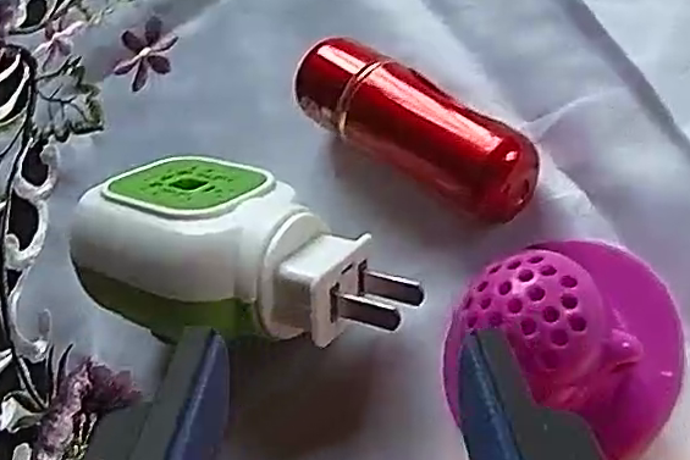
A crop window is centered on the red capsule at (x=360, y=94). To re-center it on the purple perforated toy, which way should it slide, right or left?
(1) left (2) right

2

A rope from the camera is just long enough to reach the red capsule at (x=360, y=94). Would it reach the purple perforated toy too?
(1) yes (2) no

1

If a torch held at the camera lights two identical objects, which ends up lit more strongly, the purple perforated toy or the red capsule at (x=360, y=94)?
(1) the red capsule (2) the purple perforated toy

2

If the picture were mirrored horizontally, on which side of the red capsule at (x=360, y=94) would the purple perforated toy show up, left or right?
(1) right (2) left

2

